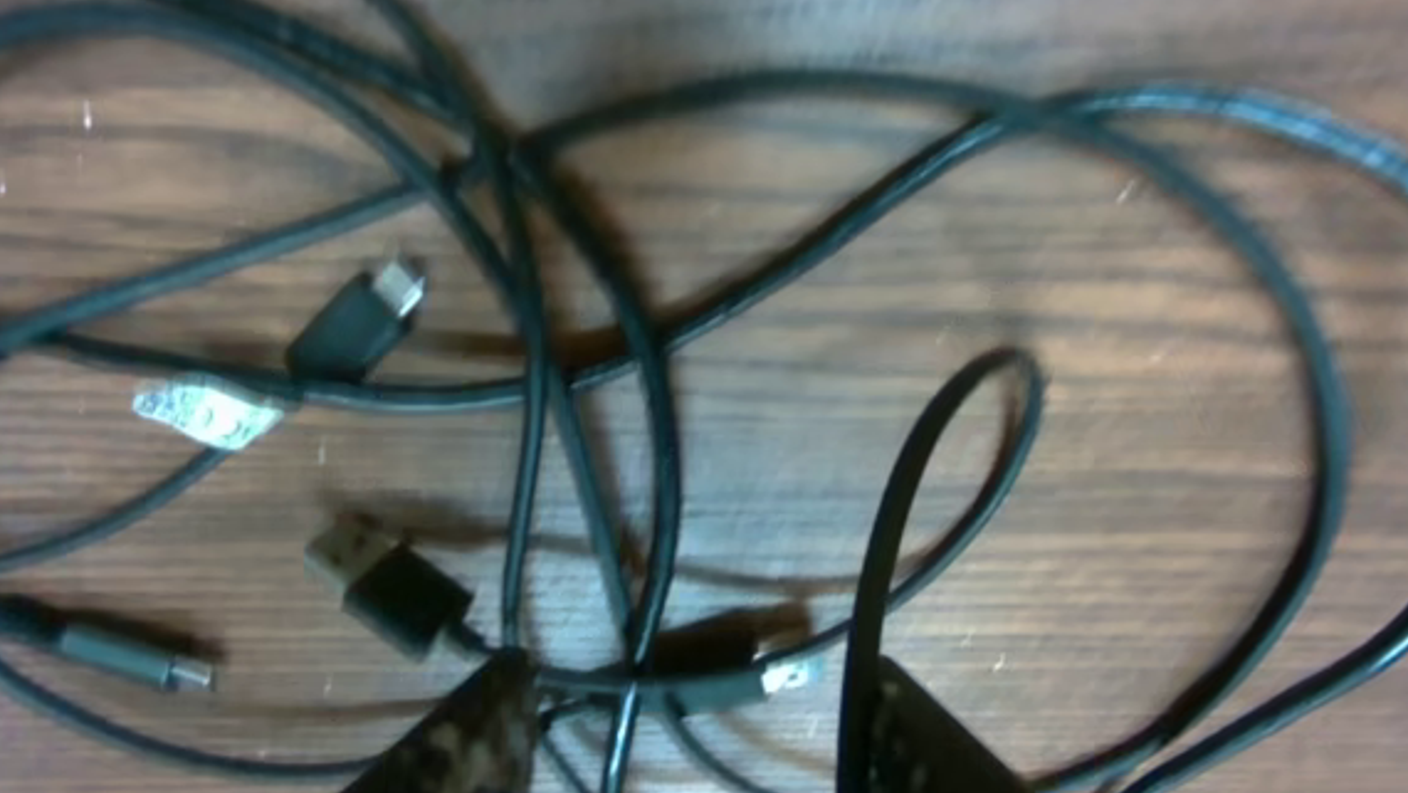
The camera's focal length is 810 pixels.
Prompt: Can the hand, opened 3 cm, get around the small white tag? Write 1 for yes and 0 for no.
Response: 1

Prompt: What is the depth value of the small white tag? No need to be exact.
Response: 14 cm.

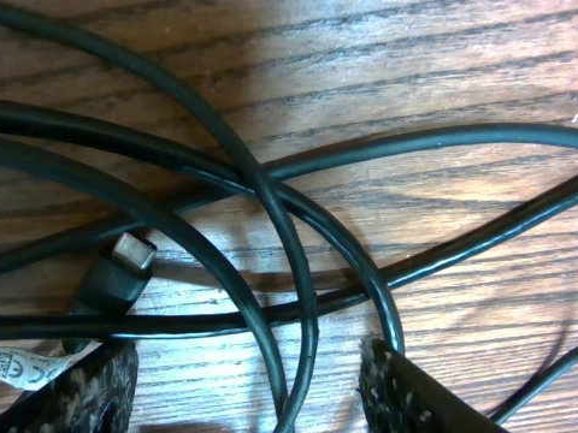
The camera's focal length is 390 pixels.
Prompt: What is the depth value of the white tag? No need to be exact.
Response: 9 cm.

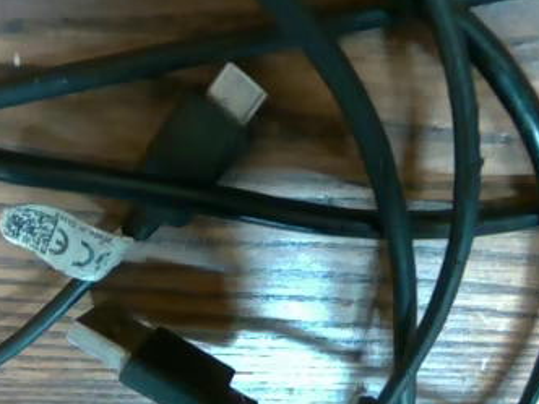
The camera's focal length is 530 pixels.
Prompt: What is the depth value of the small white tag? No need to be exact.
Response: 8 cm.

